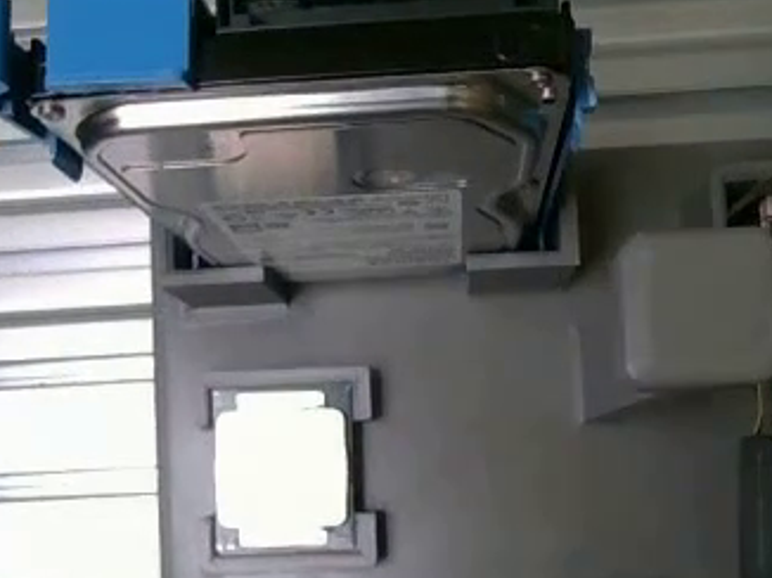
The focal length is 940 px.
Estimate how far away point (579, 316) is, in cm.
30.9
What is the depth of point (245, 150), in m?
0.185
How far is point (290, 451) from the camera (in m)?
0.300
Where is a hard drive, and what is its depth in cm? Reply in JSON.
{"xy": [339, 133], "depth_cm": 17.9}
